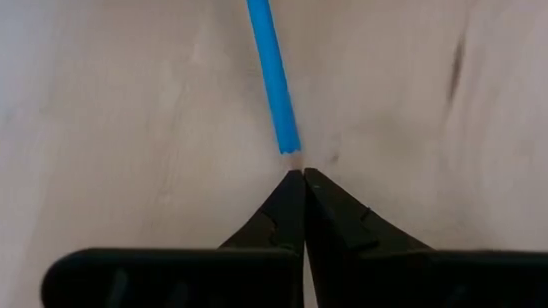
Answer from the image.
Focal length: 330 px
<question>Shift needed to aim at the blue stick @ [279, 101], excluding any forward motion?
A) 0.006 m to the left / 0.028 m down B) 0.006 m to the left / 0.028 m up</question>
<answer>B) 0.006 m to the left / 0.028 m up</answer>
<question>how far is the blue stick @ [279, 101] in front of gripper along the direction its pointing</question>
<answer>0.007 m</answer>
